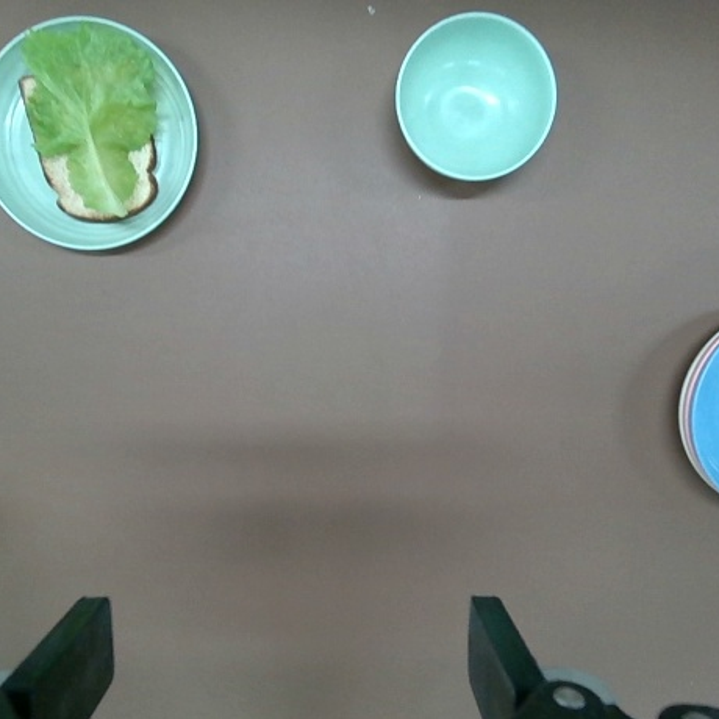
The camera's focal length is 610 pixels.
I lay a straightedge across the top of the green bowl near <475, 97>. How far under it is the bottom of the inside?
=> 0.032 metres.
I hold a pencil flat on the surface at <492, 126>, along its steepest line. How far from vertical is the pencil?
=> 74°.
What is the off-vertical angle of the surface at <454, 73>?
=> 77°.
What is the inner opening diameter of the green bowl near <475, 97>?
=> 0.126 metres.
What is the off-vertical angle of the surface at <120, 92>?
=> 73°.
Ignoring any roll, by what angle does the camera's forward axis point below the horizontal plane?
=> 85°.
